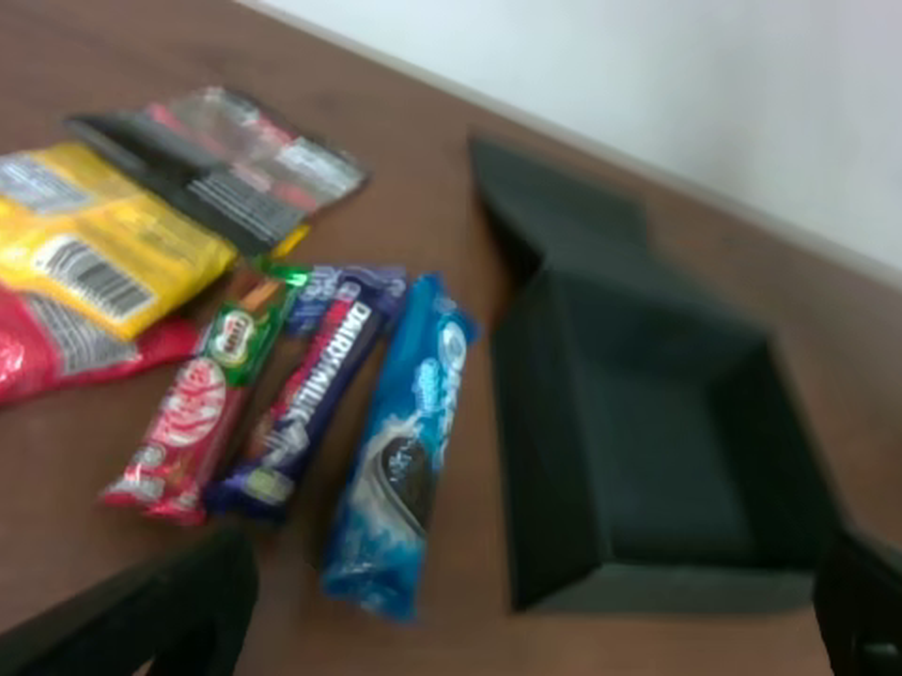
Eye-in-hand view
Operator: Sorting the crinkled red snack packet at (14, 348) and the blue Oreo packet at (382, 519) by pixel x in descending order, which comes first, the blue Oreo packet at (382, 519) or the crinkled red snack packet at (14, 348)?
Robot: the blue Oreo packet
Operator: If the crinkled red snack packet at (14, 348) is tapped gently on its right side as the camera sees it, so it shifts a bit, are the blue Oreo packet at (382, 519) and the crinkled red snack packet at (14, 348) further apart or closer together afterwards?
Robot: further apart
